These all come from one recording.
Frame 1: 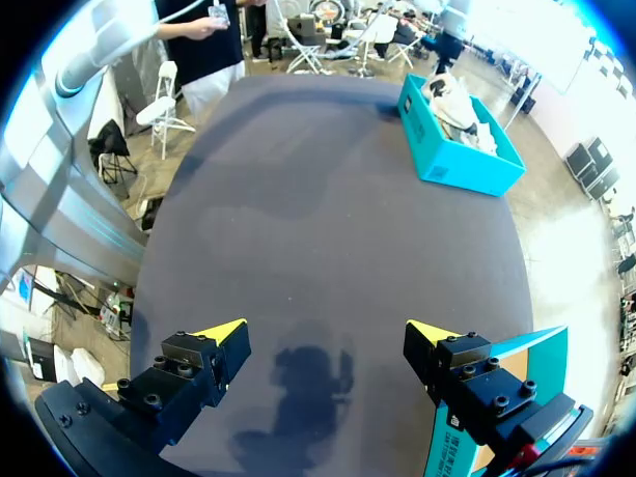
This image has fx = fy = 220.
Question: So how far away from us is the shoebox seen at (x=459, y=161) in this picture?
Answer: 403 mm.

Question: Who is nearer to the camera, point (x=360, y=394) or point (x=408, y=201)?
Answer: Point (x=360, y=394).

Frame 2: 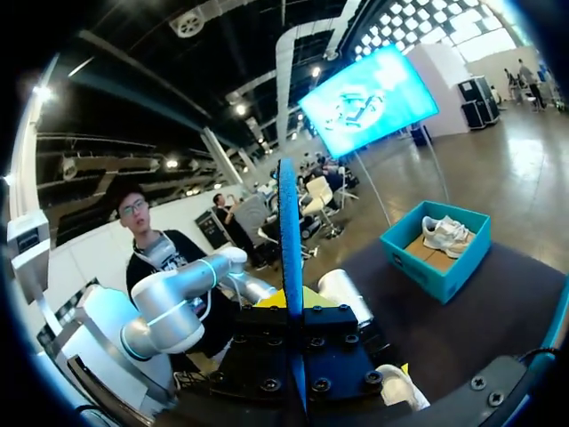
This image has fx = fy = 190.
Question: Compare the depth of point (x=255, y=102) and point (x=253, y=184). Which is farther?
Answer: Point (x=253, y=184).

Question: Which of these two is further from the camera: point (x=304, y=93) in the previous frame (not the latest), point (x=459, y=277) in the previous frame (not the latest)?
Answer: Point (x=304, y=93) in the previous frame (not the latest).

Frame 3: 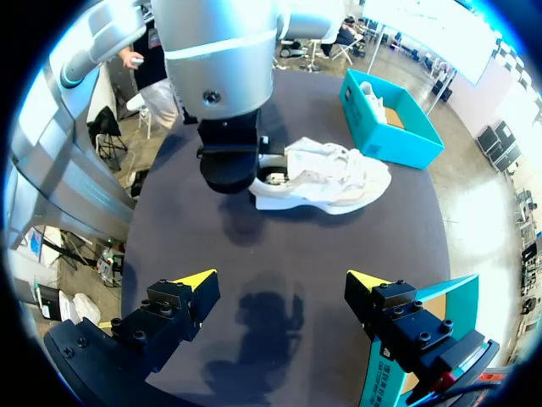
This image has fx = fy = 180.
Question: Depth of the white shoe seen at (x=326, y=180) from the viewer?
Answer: 280 mm.

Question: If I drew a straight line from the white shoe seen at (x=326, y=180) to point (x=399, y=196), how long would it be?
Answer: 325 mm.

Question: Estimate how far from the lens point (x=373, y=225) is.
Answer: 409 mm.

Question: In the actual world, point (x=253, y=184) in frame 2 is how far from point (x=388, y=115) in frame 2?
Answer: 6014 mm.

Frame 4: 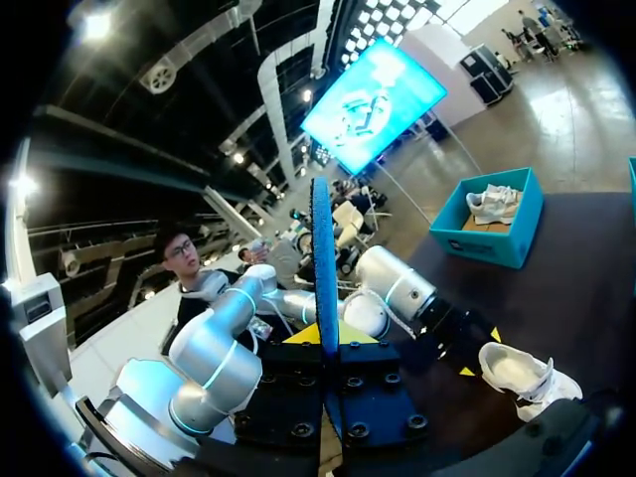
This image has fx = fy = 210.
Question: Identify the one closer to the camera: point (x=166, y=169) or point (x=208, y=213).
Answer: Point (x=166, y=169).

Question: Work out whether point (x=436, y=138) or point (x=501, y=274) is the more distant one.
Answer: Point (x=436, y=138).

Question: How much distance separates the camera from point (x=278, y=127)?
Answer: 5385 mm.

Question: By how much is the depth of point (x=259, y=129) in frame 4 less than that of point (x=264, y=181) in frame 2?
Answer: 1556 mm.

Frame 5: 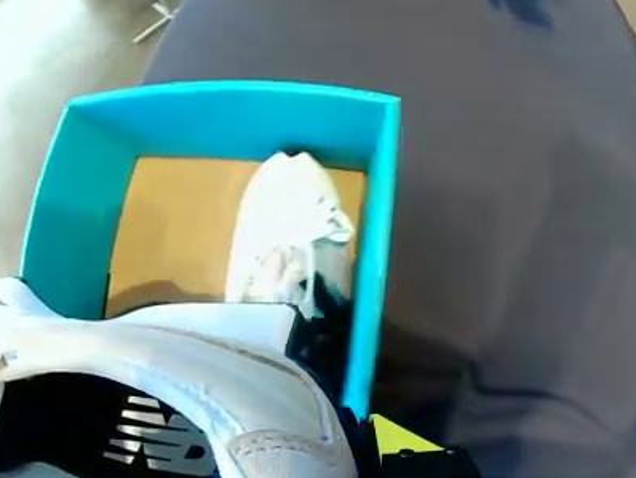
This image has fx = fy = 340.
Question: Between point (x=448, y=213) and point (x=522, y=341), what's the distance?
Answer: 171 mm.

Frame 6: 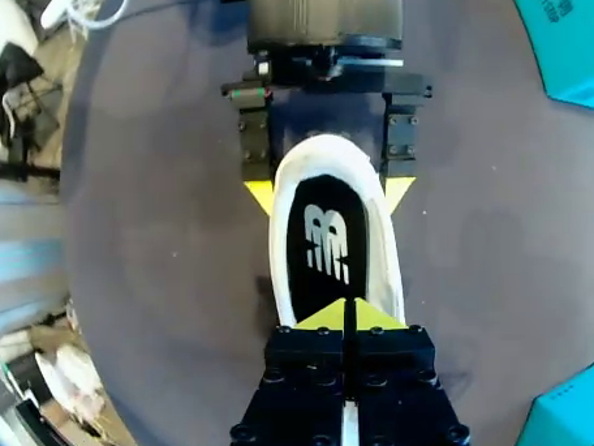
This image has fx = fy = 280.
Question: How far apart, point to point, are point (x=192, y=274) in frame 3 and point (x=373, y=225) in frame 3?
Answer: 443 mm.

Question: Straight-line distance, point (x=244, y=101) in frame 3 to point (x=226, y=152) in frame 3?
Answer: 79 mm.

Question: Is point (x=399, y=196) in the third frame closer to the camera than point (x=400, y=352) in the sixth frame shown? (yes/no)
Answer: No.

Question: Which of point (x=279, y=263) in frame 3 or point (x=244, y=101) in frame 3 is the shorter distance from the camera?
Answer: Point (x=244, y=101) in frame 3.

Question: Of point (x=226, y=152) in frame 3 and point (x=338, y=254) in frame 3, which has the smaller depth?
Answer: Point (x=226, y=152) in frame 3.

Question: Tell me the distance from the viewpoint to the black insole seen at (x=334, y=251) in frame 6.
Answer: 195 mm.

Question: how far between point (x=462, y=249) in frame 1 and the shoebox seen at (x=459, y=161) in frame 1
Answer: 204 mm.

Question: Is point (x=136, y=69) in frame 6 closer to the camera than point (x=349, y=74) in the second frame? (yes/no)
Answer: Yes.

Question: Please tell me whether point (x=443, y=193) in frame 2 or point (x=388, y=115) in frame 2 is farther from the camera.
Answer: Point (x=443, y=193) in frame 2.

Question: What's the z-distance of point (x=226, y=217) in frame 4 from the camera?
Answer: 5557 mm.

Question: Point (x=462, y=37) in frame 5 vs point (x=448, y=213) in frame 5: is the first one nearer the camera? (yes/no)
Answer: No.

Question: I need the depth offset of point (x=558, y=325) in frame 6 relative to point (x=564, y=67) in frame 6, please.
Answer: 59 mm.

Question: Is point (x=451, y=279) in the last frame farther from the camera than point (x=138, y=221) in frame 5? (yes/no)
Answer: No.

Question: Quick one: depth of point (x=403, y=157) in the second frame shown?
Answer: 4591 mm.

